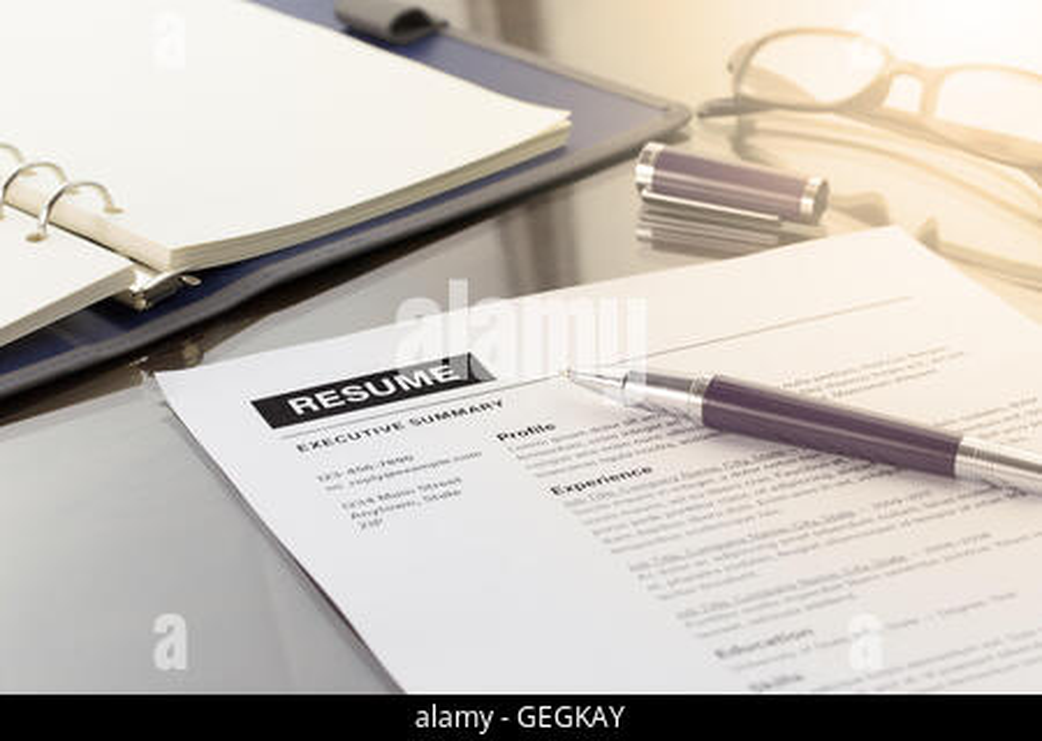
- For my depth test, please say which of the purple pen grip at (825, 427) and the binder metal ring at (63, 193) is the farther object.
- The binder metal ring.
